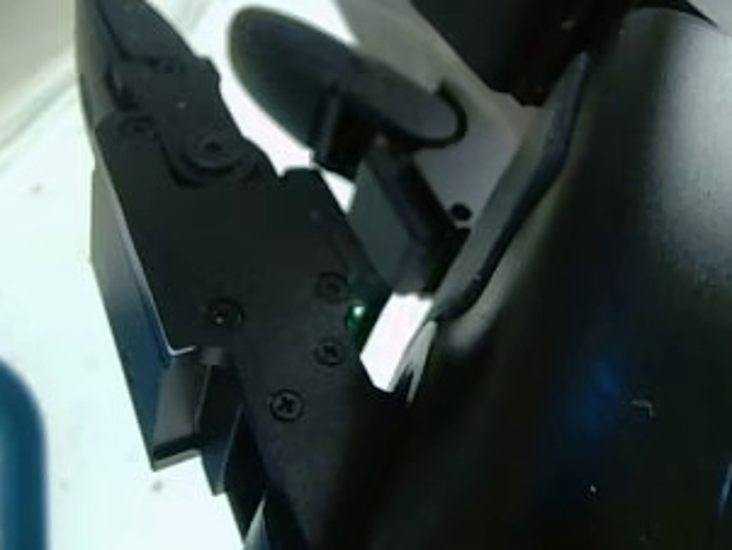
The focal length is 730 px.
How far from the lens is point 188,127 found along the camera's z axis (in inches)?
3.44

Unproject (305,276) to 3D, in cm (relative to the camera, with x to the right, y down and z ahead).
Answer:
(-0.7, 0.0, 8.0)

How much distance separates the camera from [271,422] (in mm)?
72

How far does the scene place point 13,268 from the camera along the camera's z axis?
0.29 meters

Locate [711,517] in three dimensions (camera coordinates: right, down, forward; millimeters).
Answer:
(25, 18, 55)

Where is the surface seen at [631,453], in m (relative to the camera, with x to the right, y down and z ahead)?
(0.020, 0.013, 0.056)

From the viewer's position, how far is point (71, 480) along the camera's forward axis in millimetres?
284

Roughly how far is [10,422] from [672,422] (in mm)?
252

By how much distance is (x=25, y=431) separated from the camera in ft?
0.86

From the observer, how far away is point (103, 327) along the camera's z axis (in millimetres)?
312

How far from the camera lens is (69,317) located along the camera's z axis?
301 mm

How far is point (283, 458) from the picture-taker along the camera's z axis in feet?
0.23

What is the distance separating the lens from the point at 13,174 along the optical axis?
0.30 m
